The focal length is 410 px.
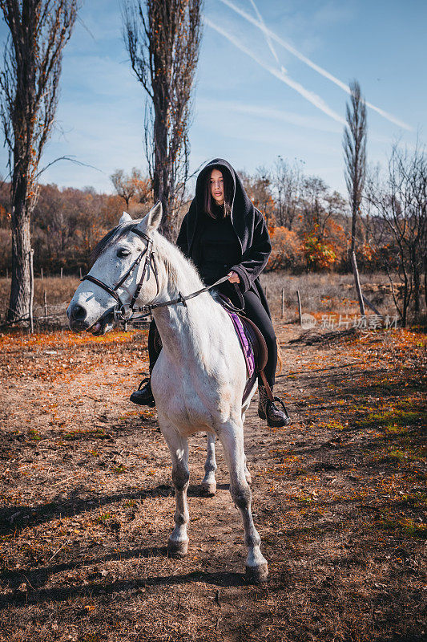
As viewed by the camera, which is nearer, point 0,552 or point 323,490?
point 0,552

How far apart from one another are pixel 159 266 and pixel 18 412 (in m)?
4.74

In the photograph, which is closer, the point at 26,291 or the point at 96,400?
the point at 96,400

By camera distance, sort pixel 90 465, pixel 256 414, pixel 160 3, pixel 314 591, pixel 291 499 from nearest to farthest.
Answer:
1. pixel 314 591
2. pixel 291 499
3. pixel 90 465
4. pixel 256 414
5. pixel 160 3

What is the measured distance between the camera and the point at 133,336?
1197cm

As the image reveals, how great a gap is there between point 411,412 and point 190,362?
4632 millimetres

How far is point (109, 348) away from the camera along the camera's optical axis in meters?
10.6

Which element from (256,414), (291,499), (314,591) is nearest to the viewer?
(314,591)

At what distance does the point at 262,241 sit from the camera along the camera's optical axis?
3.50 metres

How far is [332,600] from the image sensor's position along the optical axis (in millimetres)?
2504

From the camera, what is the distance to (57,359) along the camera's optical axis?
9312 mm

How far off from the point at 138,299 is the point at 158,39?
11.7 metres

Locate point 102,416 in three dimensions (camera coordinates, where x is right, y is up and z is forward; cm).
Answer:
(-166, -142, 605)

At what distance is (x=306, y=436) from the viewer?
530 centimetres

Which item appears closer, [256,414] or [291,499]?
[291,499]

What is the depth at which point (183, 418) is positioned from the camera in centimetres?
264

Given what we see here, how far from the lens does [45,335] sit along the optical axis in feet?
38.3

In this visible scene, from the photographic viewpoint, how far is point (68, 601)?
2555 mm

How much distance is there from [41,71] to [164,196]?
17.2 feet

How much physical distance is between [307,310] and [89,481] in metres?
15.0

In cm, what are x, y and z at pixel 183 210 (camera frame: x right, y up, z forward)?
(-94, 340, 1248)

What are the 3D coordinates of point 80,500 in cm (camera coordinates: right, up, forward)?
(-124, -167, 378)

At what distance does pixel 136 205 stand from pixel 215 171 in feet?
125
